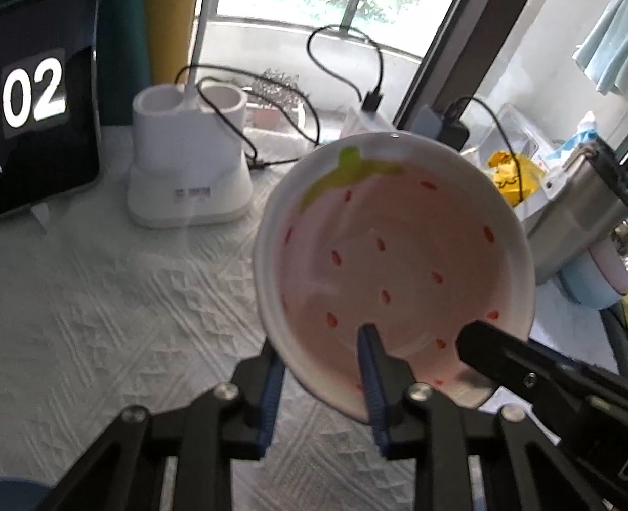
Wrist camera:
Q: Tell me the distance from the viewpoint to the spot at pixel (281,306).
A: Estimated at 10.2 cm.
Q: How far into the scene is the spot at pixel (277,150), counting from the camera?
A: Somewhere near 28.4 cm.
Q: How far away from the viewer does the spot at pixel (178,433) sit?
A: 6.5 cm.
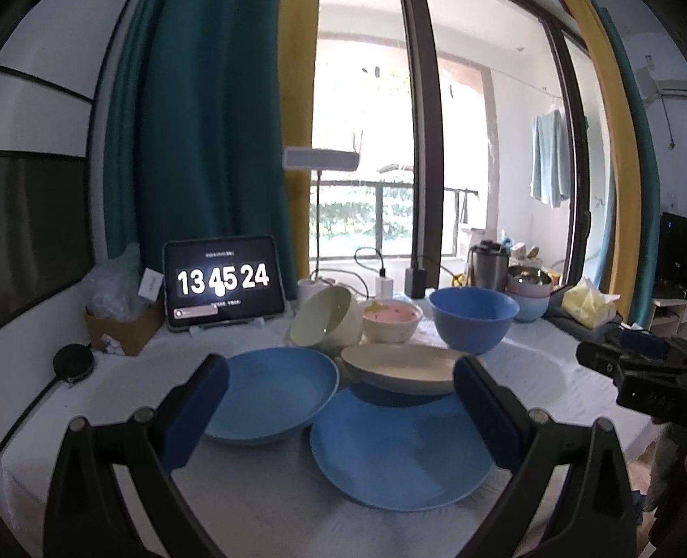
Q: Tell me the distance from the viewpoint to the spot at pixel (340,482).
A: Estimated at 19.0 cm.
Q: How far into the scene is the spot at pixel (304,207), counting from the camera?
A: Somewhere near 57.2 cm.
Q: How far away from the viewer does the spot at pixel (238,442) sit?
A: 20.9 cm.
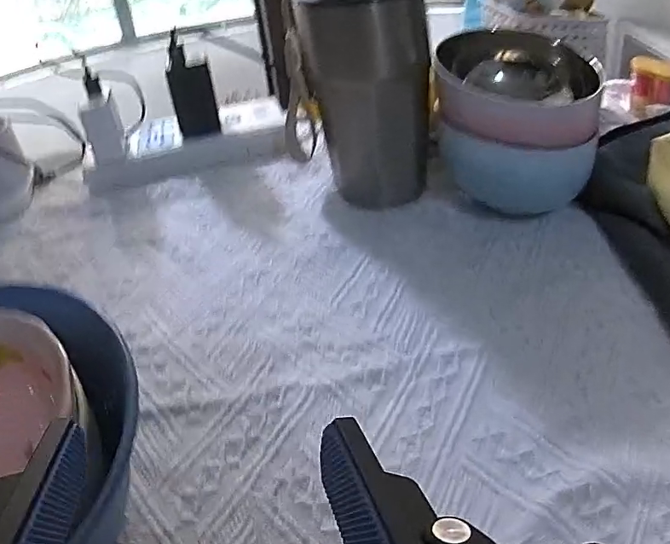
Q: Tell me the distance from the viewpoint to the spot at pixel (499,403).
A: Estimated at 24.2 cm.
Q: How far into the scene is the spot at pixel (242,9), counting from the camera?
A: Somewhere near 181.7 cm.
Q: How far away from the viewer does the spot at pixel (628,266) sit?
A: 31.0 cm.
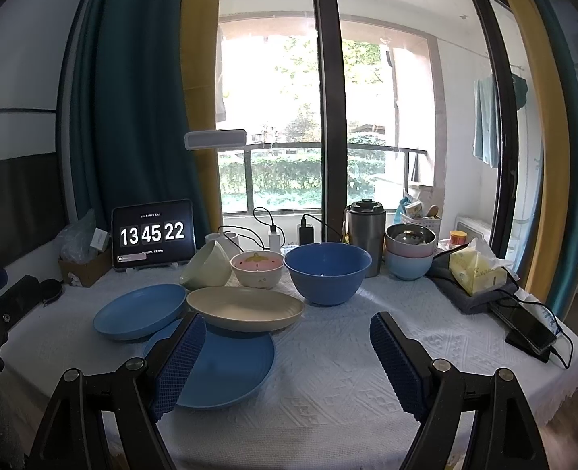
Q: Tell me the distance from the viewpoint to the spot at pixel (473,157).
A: Estimated at 193.8 cm.
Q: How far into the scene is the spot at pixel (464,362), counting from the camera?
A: Somewhere near 25.6 cm.
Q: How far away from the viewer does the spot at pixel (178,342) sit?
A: 8.5 cm.
